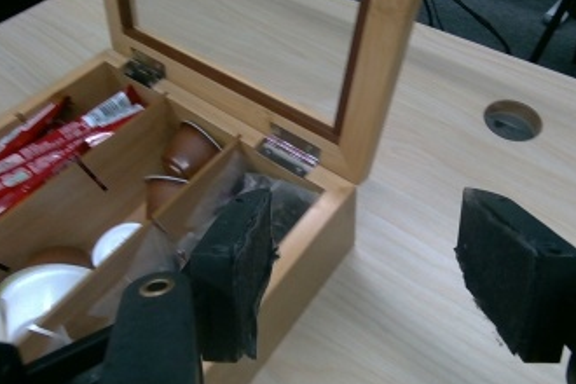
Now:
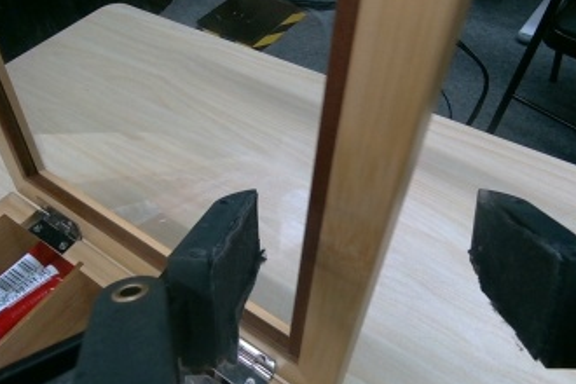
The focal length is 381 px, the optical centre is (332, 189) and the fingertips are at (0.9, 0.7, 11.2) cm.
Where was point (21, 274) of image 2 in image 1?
[117, 106]
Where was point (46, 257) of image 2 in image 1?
[134, 98]
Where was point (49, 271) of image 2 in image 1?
[136, 107]
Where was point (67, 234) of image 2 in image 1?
[154, 76]
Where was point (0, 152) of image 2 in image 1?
[107, 11]
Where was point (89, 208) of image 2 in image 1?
[175, 50]
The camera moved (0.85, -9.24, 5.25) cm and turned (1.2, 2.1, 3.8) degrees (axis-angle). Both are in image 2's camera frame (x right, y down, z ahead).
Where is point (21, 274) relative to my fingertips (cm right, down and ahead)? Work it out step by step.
Same point in image 1: (117, 106)
Lens distortion: small
Without the rotation = (117, 106) rotated by (-1.2, -2.1, -3.8) degrees = (94, 128)
Shift in y = 128 - 274 = -146 px
Pixels from centre = 128 - 189 = -61 px
Depth = (focal length * move down - pixels from centre * move ahead) / shift = (381 * (-9.24) - (-61) * 5.25) / (-146) = (-3520.44 - (-320.25)) / (-146) = -3200.19 / (-146) = 21.9 cm
Right of the camera: about -18.1 cm
Down from the camera: about 5.0 cm
Offset = (right, down, depth) - fingertips = (-18.1, 5.0, 21.9) - (0.9, 0.7, 11.2) = (-19.0, 4.3, 10.7) cm
Between the fingers? no
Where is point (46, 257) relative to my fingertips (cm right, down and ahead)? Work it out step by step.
Same point in image 1: (134, 98)
Lens distortion: small
Without the rotation = (134, 98) rotated by (-1.2, -2.1, -3.8) degrees = (111, 119)
Shift in y = 119 - 257 = -138 px
Pixels from centre = 119 - 189 = -70 px
Depth = (focal length * move down - pixels from centre * move ahead) / shift = (381 * (-9.24) - (-70) * 5.25) / (-138) = (-3520.44 - (-367.5)) / (-138) = -3152.94 / (-138) = 22.8 cm
Right of the camera: about -17.4 cm
Down from the camera: about 4.1 cm
Offset = (right, down, depth) - fingertips = (-17.4, 4.1, 22.8) - (0.9, 0.7, 11.2) = (-18.3, 3.4, 11.6) cm
Between the fingers? no
